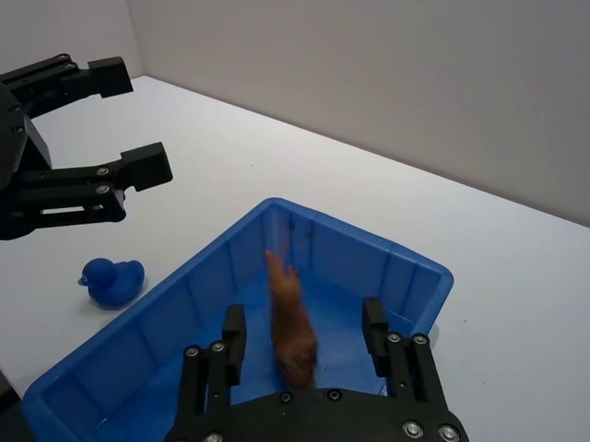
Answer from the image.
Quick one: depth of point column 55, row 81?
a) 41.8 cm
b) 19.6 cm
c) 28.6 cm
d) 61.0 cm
b

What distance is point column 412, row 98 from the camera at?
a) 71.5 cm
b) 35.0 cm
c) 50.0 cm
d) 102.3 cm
c

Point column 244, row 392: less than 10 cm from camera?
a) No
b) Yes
a

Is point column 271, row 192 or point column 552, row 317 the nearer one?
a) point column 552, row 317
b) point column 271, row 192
a

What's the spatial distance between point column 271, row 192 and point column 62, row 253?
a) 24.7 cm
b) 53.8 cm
a

